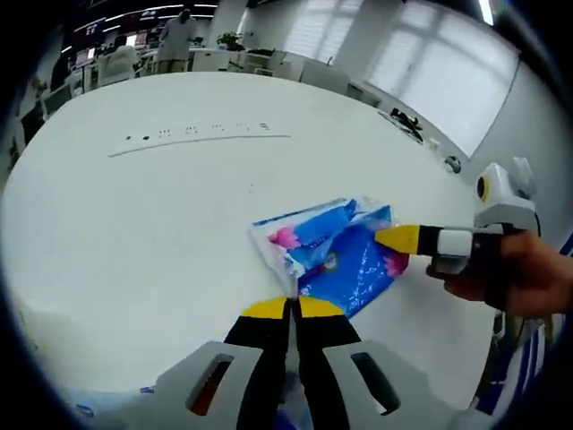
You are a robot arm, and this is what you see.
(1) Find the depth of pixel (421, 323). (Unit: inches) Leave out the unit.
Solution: 5.7
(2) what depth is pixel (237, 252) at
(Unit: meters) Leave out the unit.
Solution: 0.144
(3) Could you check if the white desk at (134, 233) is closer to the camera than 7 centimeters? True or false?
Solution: False
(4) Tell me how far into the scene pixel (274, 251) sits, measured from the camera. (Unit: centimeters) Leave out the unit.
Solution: 13.6
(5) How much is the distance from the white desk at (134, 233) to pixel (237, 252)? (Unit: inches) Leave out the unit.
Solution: 3.7
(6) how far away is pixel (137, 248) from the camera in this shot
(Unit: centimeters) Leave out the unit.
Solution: 11.2
